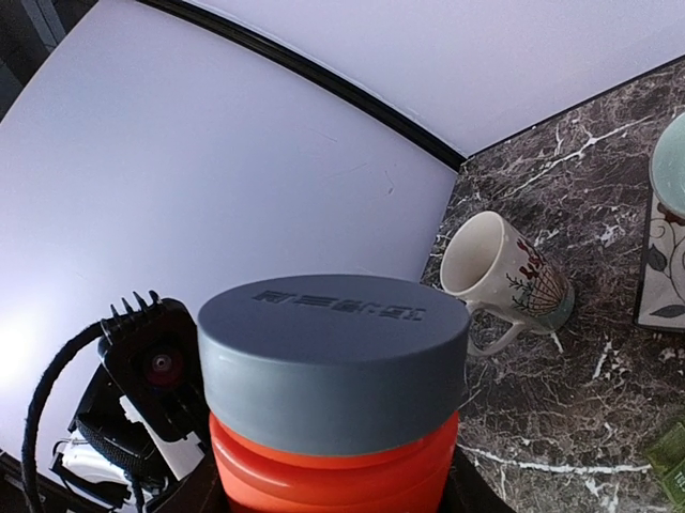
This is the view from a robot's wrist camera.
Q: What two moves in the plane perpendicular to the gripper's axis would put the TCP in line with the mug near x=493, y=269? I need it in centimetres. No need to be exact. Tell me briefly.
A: Shift 14 centimeters right and 5 centimeters down.
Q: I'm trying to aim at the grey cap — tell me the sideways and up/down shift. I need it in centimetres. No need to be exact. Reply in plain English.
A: 0 centimeters left and 5 centimeters up in the gripper's own frame.
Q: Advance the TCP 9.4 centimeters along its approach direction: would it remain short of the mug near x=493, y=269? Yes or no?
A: yes
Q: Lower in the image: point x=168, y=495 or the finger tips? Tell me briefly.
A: Point x=168, y=495 is lower in the image.
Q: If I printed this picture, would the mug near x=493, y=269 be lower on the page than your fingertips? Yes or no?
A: No.
